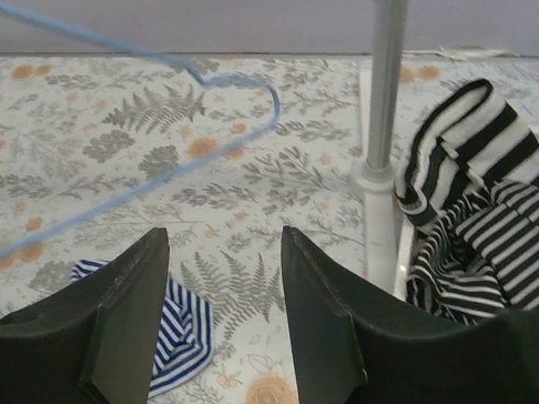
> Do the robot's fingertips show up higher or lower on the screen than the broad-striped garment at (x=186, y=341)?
higher
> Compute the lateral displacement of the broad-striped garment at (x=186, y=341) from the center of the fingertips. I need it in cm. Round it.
4 cm to the left
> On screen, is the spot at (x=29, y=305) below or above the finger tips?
below
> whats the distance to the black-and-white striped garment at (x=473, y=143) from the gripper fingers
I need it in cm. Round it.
around 36 cm
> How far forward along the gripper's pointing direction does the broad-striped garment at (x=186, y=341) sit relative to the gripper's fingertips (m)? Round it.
around 0.07 m
